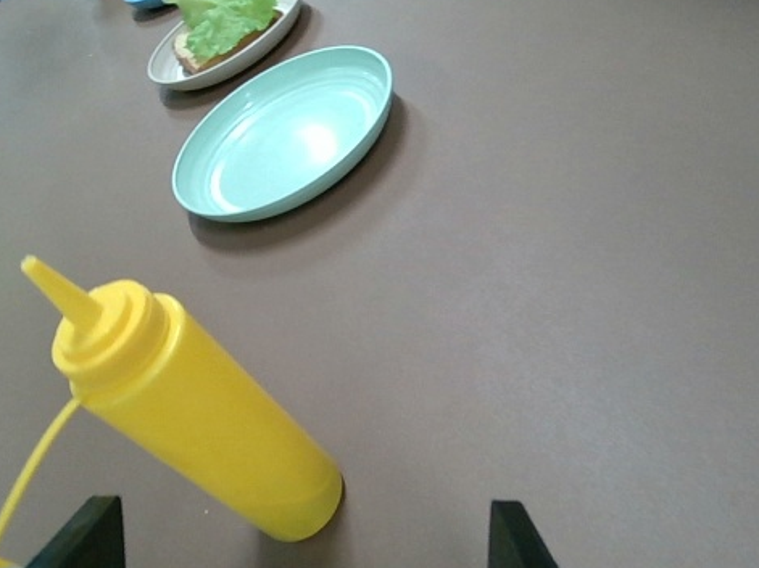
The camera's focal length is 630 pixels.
In this image, the farther of the nozzle and the mint-green plate at [287, 135] from the gripper's fingertips is the mint-green plate.
The yellow squeeze bottle is placed, relative to the mint-green plate at [287, 135], to the left in this shot.
depth from camera, the yellow squeeze bottle vs the mint-green plate at [287, 135]: closer
Looking at the image, the mint-green plate at [287, 135] is positioned relative to the yellow squeeze bottle in this vertical direction: up.
